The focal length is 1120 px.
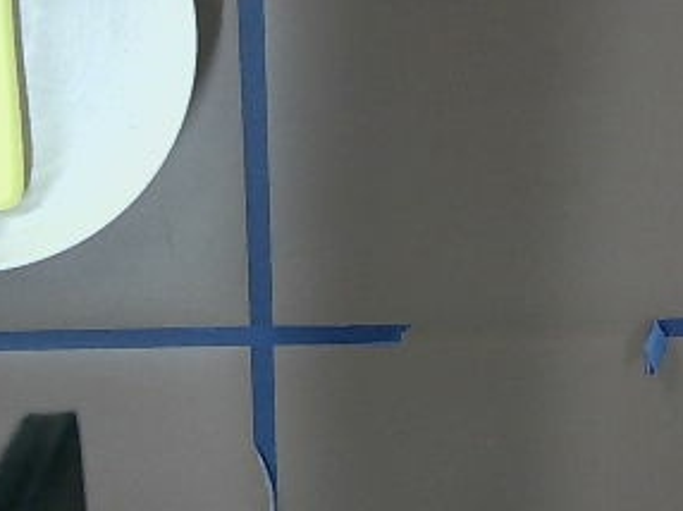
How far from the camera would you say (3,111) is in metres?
0.418

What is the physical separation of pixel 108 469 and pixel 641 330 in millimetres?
244

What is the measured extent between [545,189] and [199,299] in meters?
0.151

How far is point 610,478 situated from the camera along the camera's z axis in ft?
1.712

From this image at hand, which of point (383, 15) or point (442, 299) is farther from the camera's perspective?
point (442, 299)

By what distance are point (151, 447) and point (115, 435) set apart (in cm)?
1.7

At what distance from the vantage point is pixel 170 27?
0.407 m

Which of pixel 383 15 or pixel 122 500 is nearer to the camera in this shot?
pixel 383 15

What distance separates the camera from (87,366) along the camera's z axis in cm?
48.8

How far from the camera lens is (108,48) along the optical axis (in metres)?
0.421

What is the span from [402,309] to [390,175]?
0.062 m

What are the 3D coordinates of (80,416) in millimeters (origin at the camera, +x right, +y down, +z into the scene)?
(-115, 71, 500)

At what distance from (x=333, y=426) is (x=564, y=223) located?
138 millimetres

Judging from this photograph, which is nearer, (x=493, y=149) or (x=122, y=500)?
(x=493, y=149)

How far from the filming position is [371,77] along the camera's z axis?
429mm

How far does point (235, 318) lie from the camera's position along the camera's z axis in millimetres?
478

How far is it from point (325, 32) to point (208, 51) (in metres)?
0.046

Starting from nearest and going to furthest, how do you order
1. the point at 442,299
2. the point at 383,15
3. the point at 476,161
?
the point at 383,15, the point at 476,161, the point at 442,299

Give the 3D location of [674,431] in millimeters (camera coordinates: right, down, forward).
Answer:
(149, 78, 510)

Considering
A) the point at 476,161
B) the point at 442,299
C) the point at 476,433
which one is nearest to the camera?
the point at 476,161

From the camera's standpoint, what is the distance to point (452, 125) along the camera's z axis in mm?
438

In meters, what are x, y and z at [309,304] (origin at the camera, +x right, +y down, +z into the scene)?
(-0.014, 0.020, 0.475)

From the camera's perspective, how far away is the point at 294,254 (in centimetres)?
46.4
